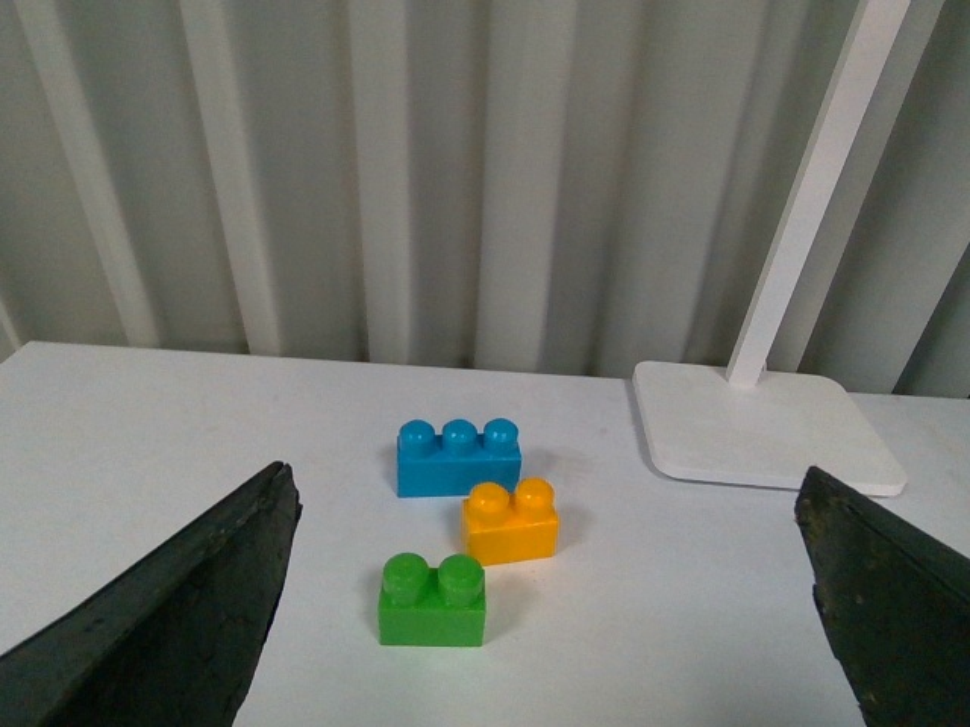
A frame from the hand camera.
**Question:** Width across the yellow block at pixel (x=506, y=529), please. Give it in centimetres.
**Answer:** Around 6.7 cm, I'd say.

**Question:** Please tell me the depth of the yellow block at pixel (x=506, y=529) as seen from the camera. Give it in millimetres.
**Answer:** The camera is 414 mm from the yellow block at pixel (x=506, y=529).

